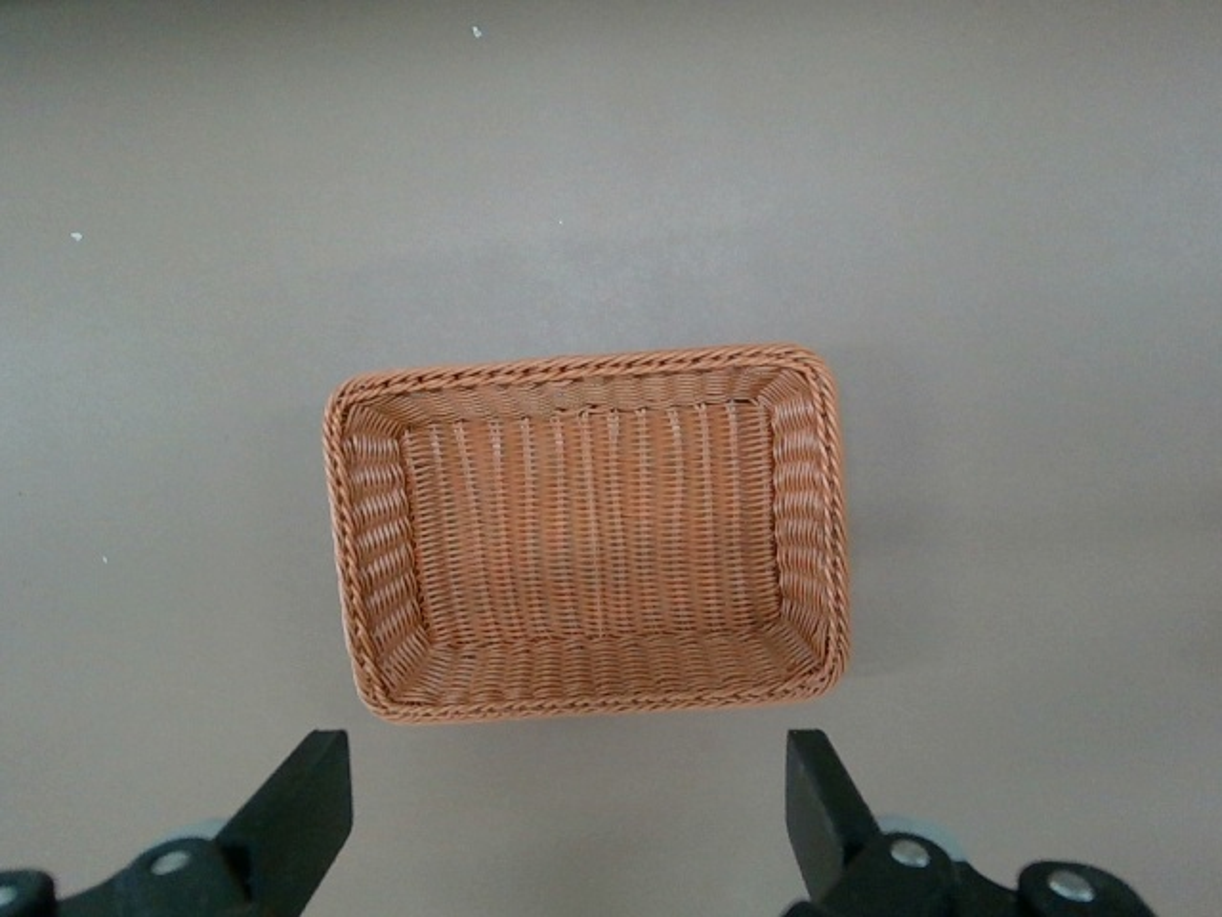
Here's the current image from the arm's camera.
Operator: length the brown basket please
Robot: roughly 13 in
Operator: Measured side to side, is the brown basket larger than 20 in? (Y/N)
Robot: N
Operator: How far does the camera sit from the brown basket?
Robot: roughly 22 in
